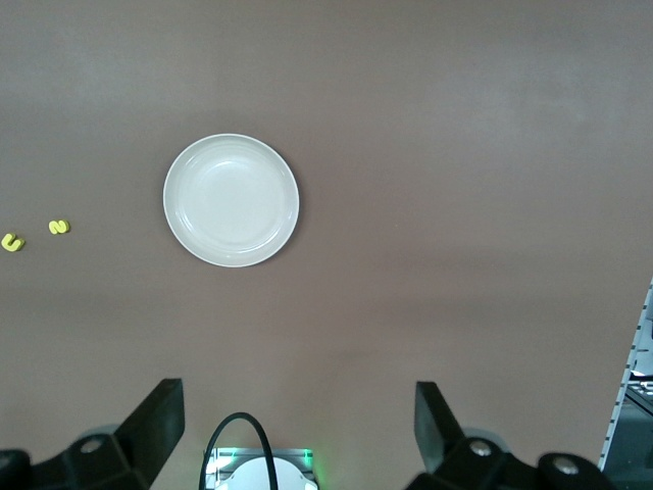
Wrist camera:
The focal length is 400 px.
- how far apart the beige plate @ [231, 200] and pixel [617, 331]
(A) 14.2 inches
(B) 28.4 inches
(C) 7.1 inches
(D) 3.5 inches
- B
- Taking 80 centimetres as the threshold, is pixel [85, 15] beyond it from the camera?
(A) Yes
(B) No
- B
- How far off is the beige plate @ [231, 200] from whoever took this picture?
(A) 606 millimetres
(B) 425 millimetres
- A
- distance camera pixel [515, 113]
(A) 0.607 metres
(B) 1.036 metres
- A
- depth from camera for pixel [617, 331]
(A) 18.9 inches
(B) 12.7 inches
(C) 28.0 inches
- C
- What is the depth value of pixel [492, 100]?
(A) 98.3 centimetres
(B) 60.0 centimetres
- B
